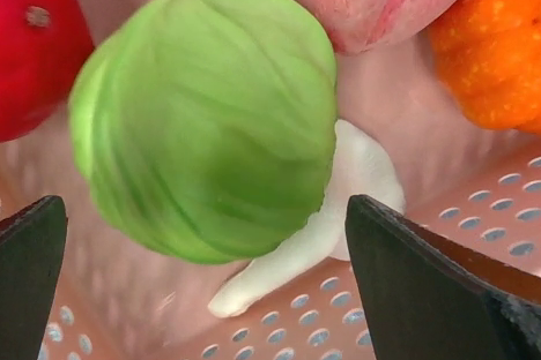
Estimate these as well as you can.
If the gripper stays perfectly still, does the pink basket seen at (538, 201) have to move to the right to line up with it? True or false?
False.

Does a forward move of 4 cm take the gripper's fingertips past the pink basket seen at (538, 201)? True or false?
True.

